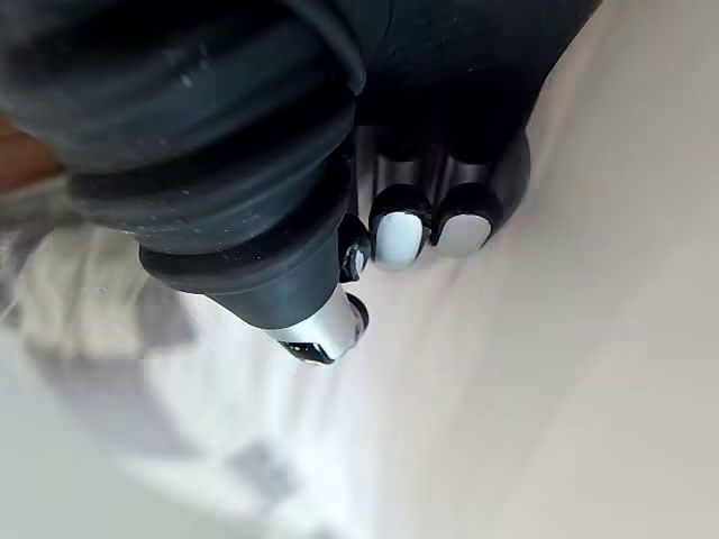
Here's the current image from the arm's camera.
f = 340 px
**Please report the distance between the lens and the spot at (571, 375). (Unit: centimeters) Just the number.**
9.9

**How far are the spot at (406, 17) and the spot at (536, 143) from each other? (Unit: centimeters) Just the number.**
5.0

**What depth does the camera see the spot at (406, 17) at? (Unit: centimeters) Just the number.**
7.8

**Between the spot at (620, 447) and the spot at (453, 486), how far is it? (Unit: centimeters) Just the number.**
6.8

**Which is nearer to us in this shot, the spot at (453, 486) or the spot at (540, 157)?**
spot at (540, 157)

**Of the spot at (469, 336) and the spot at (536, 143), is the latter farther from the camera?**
No.

